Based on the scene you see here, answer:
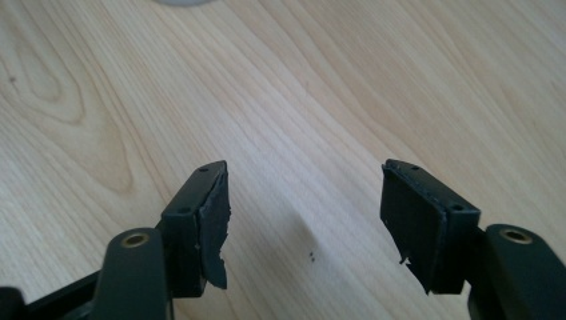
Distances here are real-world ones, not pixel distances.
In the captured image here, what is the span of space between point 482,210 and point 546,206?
0.170ft

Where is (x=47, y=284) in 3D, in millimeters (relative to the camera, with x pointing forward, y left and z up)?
(101, 82, -44)

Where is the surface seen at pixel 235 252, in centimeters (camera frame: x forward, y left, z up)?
(12.0, 1.9, -3.8)

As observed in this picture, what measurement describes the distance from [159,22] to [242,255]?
12.4cm

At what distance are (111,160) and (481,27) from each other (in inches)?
10.85

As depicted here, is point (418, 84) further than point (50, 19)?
Yes

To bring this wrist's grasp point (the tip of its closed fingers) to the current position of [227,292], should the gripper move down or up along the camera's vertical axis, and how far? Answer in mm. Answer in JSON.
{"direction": "down", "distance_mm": 46}

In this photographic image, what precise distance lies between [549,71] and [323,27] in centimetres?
19.6

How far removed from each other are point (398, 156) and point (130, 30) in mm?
154

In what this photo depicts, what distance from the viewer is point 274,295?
11.8 centimetres

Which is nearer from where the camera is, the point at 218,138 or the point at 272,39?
the point at 218,138

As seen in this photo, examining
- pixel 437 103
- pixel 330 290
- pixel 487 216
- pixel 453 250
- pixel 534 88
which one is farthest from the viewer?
pixel 534 88

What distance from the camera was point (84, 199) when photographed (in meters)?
0.112

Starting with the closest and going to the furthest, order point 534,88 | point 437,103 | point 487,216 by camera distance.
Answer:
point 487,216 → point 437,103 → point 534,88

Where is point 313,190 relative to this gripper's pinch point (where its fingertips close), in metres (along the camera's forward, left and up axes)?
(0.027, -0.006, -0.008)

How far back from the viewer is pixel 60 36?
13.1 centimetres

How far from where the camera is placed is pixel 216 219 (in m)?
0.082

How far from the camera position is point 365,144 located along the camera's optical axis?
0.157 m

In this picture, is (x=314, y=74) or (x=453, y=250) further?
(x=314, y=74)

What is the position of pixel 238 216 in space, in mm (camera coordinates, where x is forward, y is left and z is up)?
(126, 19, -25)

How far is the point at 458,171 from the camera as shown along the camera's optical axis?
0.554ft

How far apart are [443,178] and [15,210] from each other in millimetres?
199

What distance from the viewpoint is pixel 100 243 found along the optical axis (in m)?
0.109

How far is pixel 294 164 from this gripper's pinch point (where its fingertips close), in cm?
3.0

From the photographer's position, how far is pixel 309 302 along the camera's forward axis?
0.121 m

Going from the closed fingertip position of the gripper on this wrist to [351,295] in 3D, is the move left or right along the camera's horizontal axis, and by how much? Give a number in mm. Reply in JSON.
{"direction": "right", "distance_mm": 22}

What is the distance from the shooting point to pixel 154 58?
0.141 metres
